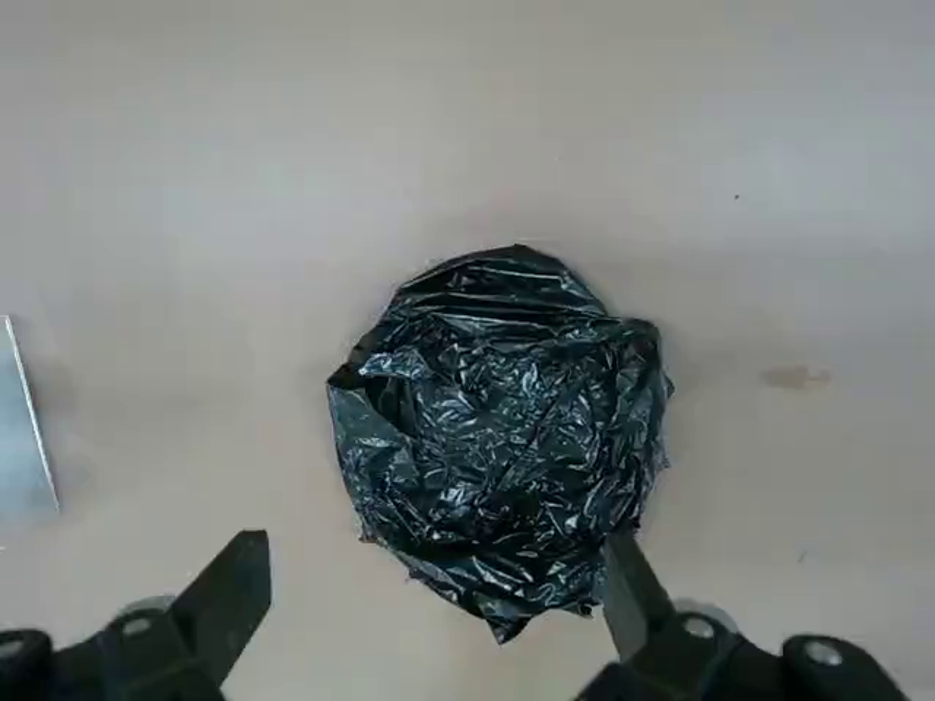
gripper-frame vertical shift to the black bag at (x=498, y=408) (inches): down 2.0
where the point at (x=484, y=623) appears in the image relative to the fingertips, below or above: below
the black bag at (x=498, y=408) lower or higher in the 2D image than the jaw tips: higher
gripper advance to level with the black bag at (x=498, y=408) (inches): 16.3
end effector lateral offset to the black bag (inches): right 1.2
